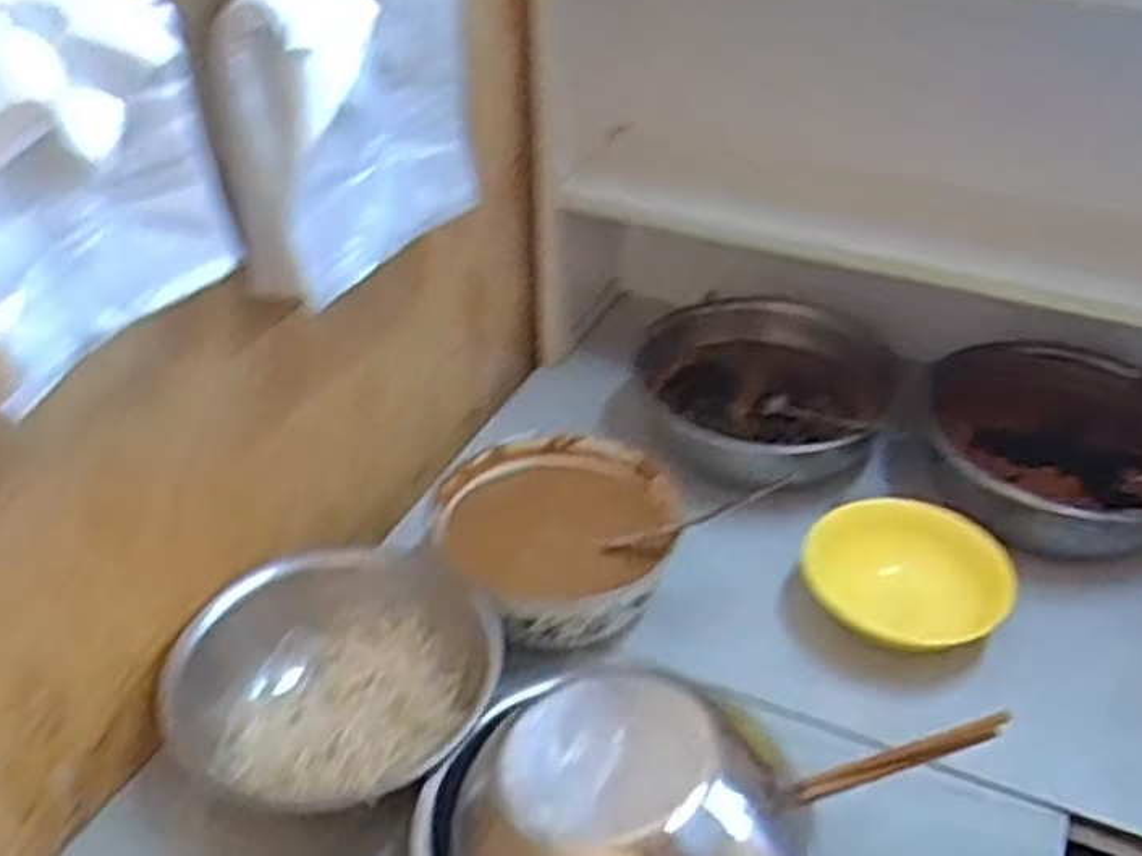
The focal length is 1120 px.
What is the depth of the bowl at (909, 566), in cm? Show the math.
Edge pixels: (799, 574), (1017, 575)
Actual size ≈ 17.7 cm
Size in pixels = √((1017 − 799)² + (575 − 574)²) = 218 px
Distance from the camera = focal length × actual size ÷ size in pixels = 1120 × 17.7 ÷ 218 = 90.9 cm
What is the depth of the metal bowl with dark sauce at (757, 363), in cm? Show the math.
Edge pixels: (633, 367), (901, 367)
Actual size ≈ 26.3 cm
Size in pixels = 901 − 633 = 268 px
Distance from the camera = focal length × actual size ÷ size in pixels = 1120 × 26.3 ÷ 268 = 109.9 cm
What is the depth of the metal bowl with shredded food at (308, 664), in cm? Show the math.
Edge pixels: (158, 673), (501, 673)
Actual size ≈ 24.3 cm
Size in pixels = 501 − 158 = 343 px
Distance from the camera = focal length × actual size ÷ size in pixels = 1120 × 24.3 ÷ 343 = 79.3 cm
